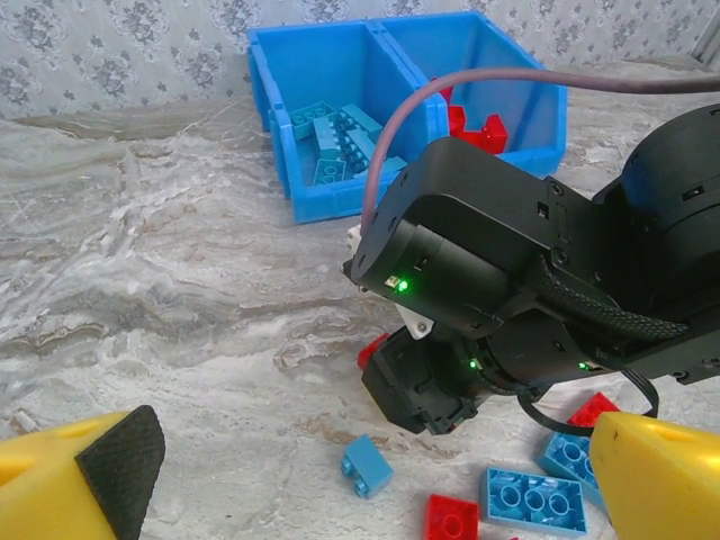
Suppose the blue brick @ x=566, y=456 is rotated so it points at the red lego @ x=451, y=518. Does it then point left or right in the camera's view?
left
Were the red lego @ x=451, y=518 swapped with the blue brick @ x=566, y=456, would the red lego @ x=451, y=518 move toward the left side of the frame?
no
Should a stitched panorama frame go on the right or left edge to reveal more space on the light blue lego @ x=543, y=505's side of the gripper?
right
